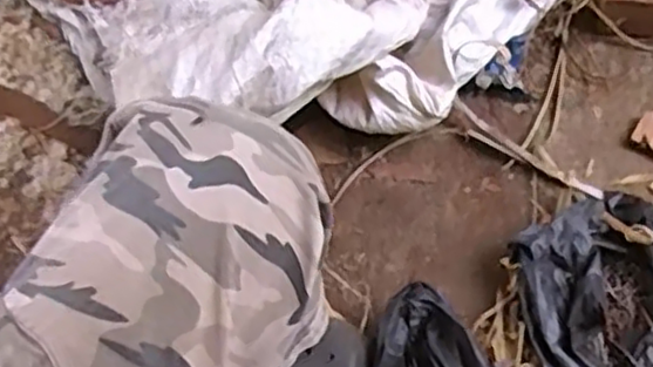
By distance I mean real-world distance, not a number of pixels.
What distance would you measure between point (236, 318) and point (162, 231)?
6.1cm

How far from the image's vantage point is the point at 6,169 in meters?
0.962

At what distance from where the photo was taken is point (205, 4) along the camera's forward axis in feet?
2.721

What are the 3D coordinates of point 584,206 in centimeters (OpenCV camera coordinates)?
(26.6, 2.4, 80.4)

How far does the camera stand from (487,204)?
0.871m

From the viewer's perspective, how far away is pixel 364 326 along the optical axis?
2.628 feet

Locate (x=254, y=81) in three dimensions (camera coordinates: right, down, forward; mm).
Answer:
(-63, -90, 718)

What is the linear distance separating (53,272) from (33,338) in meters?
0.032

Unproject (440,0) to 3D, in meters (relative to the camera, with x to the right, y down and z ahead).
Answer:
(0.133, -0.212, 0.926)

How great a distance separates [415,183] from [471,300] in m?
0.148

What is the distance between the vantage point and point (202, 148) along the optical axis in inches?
15.69

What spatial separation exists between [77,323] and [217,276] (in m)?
0.068

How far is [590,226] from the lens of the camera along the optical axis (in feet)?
2.599

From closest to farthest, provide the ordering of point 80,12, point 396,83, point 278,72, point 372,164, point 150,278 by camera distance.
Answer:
point 150,278
point 278,72
point 396,83
point 372,164
point 80,12

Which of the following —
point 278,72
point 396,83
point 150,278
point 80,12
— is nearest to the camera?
point 150,278

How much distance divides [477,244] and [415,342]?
0.145 meters

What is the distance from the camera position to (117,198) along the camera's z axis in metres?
0.393

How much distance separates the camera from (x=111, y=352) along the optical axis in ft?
1.236

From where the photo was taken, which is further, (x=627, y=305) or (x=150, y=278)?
(x=627, y=305)

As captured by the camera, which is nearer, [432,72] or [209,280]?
[209,280]

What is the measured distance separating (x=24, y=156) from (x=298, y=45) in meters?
0.413

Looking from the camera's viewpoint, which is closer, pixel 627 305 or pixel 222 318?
pixel 222 318

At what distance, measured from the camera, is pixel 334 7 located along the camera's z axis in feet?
2.460
